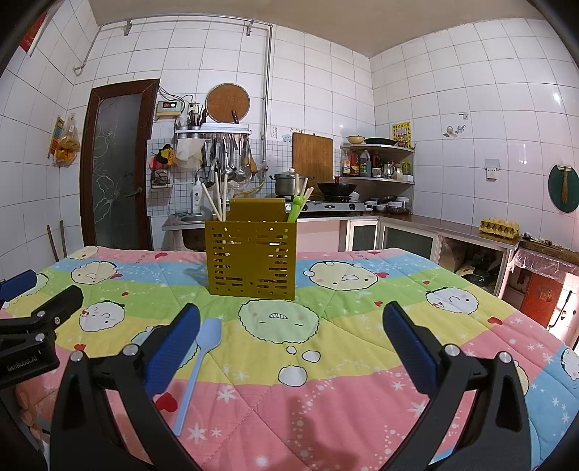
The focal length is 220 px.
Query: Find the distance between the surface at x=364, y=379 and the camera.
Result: 18.2 cm
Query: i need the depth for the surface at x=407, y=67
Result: 160.8 cm
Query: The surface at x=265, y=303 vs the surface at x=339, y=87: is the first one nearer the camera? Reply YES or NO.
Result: YES
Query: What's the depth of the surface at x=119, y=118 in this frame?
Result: 118.5 cm
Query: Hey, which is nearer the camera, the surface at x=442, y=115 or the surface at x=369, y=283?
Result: The surface at x=369, y=283
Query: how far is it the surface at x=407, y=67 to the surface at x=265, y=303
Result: 264.5 cm
